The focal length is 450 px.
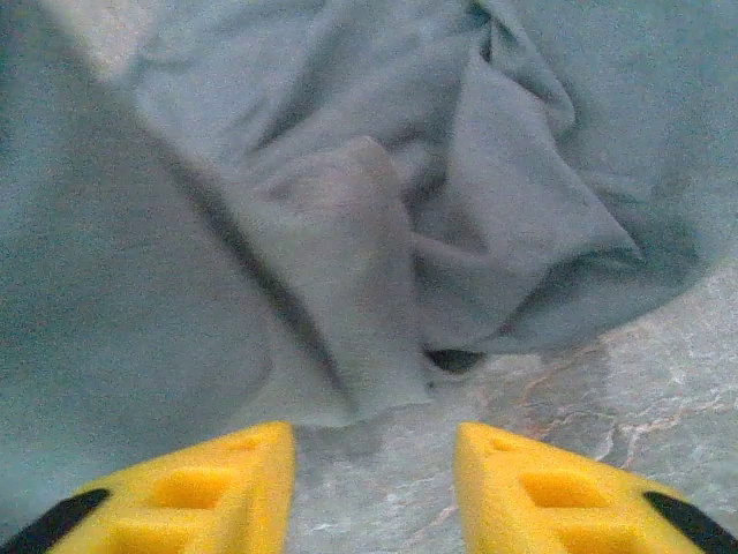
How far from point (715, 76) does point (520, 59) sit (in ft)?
0.279

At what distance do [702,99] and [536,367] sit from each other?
0.141 metres

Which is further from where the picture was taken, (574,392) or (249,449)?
(574,392)

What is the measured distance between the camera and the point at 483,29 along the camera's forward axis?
0.797 ft

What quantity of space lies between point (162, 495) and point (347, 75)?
263 millimetres

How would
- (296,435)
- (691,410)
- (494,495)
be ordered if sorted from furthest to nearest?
(296,435) > (691,410) > (494,495)

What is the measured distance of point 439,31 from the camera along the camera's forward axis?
25.8cm

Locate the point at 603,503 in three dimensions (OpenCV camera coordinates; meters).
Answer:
(0.033, 0.033, 0.063)

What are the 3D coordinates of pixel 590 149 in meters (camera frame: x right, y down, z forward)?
(0.104, -0.059, 0.215)

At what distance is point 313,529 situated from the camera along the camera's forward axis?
0.786 feet

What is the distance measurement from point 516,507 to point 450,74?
0.756 ft

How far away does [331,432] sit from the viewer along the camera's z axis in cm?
24.5

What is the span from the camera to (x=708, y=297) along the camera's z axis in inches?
7.40

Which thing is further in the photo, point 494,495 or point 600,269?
point 600,269

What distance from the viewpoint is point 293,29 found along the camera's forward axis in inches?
12.02

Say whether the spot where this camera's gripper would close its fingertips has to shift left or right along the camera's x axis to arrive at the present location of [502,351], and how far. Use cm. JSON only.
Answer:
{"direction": "right", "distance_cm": 5.9}

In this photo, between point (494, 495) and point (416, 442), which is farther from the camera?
point (416, 442)

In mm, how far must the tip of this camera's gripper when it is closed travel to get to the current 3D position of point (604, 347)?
148

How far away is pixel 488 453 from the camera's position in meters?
0.075

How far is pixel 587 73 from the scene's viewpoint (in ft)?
0.701

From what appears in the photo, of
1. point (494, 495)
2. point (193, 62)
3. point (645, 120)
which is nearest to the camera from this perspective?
point (494, 495)

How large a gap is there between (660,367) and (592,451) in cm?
4.7

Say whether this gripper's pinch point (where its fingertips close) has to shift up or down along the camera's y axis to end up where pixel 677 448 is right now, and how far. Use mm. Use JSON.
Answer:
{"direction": "down", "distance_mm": 37}

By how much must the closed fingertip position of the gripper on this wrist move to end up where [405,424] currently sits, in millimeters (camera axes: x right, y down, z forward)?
(16, 42, 136)

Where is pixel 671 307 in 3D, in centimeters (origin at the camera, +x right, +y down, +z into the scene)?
(12.8, 1.5, 19.2)

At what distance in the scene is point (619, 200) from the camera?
204 millimetres
